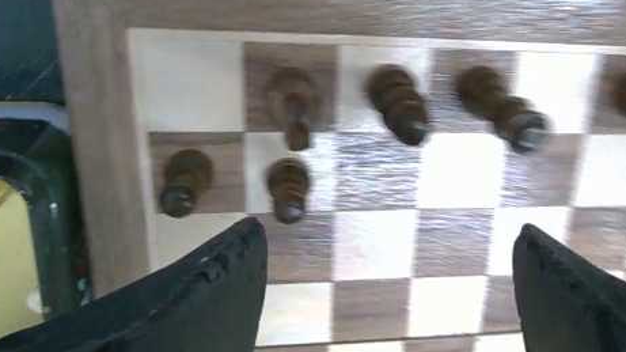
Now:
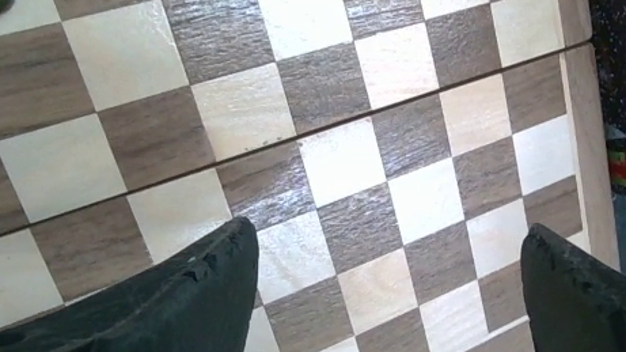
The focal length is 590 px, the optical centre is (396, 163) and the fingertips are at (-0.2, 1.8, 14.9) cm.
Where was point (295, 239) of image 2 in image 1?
out of view
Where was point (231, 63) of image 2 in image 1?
[451, 268]
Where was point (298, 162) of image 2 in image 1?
out of view
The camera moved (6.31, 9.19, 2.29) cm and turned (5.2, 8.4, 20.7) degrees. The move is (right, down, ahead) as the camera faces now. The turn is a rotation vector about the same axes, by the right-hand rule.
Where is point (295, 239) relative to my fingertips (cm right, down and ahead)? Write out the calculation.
Same point in image 1: out of view, so can't triangulate
Depth by eye ≈ 22.6 cm
Right of the camera = (x - centre x) · depth / focal length = (295 - 396) · 22.6 / 590 = -3.9 cm
Down from the camera = (y - centre y) · depth / focal length = (239 - 163) · 22.6 / 590 = 2.9 cm
Offset = (right, down, depth) - fingertips = (-3.9, 2.9, 22.6) - (-0.2, 1.8, 14.9) = (-3.7, 1.1, 7.7) cm
If I closed now, would that point be between the fingertips? no
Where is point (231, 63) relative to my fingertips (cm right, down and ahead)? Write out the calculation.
Same point in image 1: (451, 268)
Lens distortion: small
With the camera's turn undone = (451, 268) rotated by (-5.2, -8.4, -20.7) degrees = (410, 311)
Shift in y = 311 - 63 = 248 px
Pixels from centre = 311 - 163 = 148 px
Depth = (focal length · move down - pixels from centre · move ahead) / shift = (590 · 9.19 - 148 · 2.29) / 248 = (5422.1 - 338.92) / 248 = 5083.18 / 248 = 20.5 cm
Right of the camera = (x - centre x) · depth / focal length = (231 - 396) · 20.5 / 590 = -5.7 cm
Down from the camera = (y - centre y) · depth / focal length = (63 - 163) · 20.5 / 590 = -3.5 cm
Offset = (right, down, depth) - fingertips = (-5.7, -3.5, 20.5) - (-0.2, 1.8, 14.9) = (-5.5, -5.3, 5.6) cm
If I closed now, would that point be between the fingertips? no
